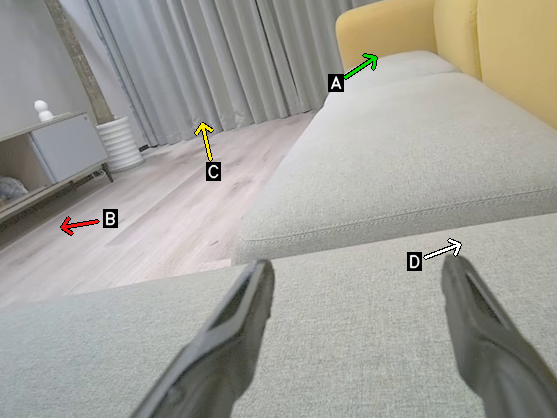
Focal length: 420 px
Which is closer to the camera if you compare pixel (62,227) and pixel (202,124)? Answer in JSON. {"estimate": "pixel (62,227)"}
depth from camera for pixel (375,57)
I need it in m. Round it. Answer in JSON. {"estimate_m": 2.60}
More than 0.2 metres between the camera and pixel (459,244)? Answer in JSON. {"estimate": true}
